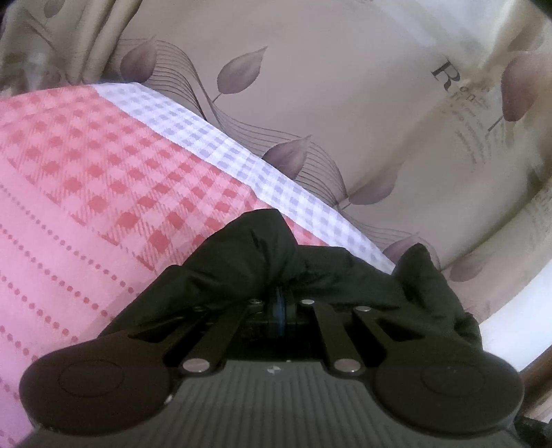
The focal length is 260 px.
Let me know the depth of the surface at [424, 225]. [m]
Approx. 0.366 m.
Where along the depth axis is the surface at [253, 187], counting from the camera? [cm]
Approx. 28.9 cm.
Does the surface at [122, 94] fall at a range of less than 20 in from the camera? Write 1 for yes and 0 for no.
1
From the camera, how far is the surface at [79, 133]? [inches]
Approx. 6.5 in.
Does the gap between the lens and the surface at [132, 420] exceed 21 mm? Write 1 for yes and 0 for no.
1
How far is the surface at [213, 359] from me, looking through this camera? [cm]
Approx. 6.3 cm.
